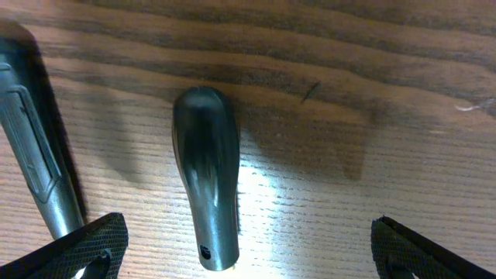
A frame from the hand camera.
Before approaching the dark screwdriver handle, how far must I move horizontally and vertically to be lined up? Answer: 1.5cm left; 1.6cm up
What's the distance to the dark screwdriver handle from the camera position? Answer: Roughly 9.3cm
